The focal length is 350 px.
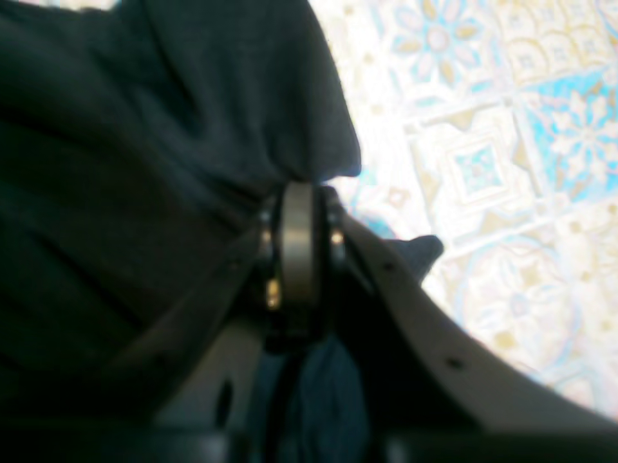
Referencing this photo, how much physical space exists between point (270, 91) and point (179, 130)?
1.95 inches

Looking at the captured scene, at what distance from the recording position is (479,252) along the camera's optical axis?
0.710ft

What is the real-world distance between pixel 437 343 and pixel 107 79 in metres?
0.183

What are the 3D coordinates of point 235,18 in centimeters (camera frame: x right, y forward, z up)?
(-3.7, 17.9, 10.9)

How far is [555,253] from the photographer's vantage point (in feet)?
0.744

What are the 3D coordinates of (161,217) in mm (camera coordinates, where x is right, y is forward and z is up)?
(-72, 170, 7)

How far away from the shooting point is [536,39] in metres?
0.240

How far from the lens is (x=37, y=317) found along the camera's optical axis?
0.156m

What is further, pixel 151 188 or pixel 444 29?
pixel 444 29

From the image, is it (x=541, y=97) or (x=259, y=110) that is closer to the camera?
(x=259, y=110)

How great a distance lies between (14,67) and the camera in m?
0.154

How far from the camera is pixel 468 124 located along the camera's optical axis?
224 millimetres

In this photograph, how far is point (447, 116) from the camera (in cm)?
22.1

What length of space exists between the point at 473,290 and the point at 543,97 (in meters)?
0.140

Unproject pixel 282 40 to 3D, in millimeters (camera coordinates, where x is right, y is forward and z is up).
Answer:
(-14, 183, 99)

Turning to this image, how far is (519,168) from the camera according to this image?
0.228 m

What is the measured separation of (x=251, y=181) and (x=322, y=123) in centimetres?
4.7

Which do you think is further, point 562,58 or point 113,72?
point 562,58

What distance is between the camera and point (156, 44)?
172 mm

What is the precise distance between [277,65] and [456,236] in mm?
142

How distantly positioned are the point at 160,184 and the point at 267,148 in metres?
0.055
